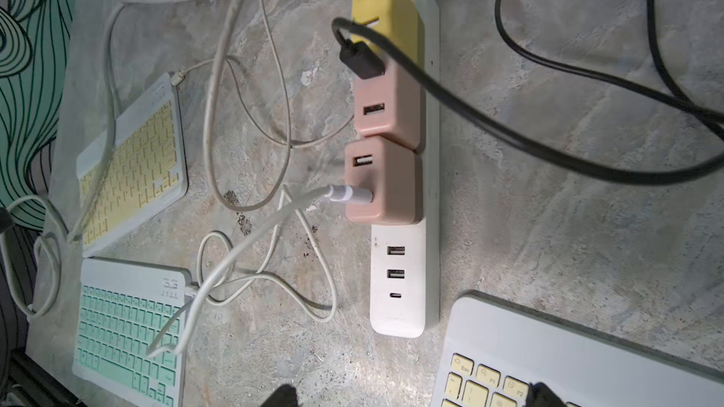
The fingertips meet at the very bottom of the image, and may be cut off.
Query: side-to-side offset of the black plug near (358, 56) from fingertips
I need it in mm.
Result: Estimate: 24 millimetres to the left.
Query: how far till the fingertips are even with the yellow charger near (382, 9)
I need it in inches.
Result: 4.8 inches.
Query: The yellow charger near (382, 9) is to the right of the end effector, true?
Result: no
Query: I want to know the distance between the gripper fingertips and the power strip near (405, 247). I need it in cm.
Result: Around 10.5 centimetres, I'd say.
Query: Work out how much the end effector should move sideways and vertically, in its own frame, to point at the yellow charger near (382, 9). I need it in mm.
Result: The gripper should go 14 millimetres to the left and 114 millimetres up.
